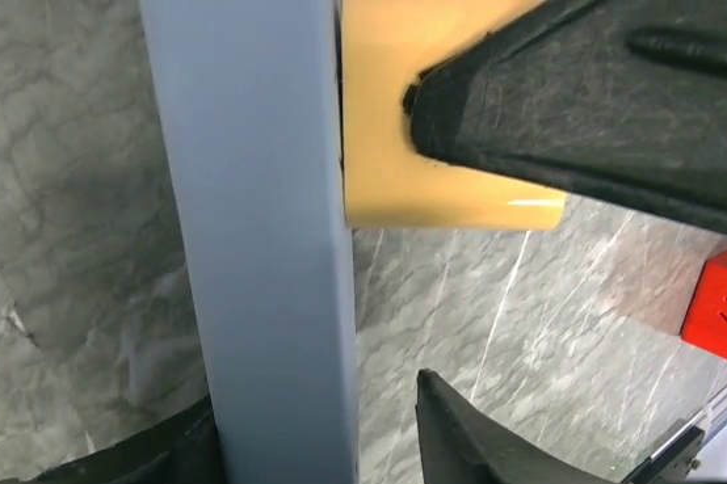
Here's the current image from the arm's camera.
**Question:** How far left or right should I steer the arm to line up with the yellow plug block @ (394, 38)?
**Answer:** right: 12 millimetres

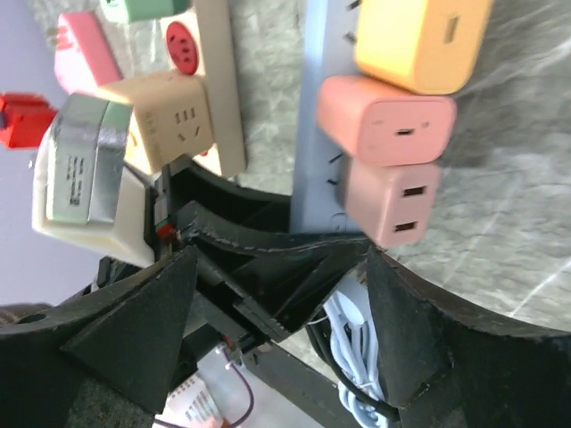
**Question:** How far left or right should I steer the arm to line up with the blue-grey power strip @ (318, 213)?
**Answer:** right: 19 millimetres

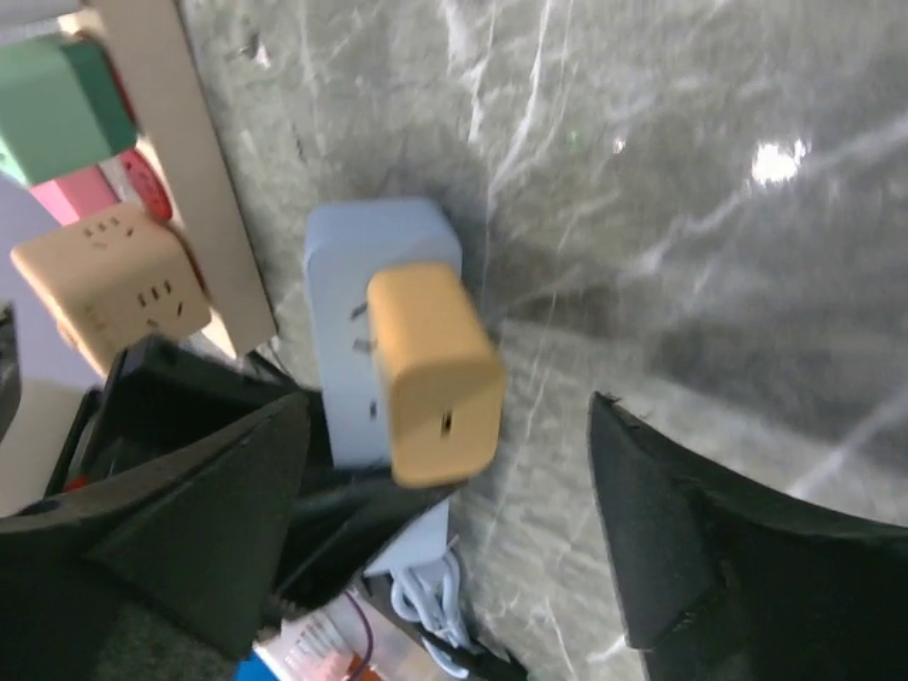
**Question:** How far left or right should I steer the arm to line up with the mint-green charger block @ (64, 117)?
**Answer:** left: 140 millimetres

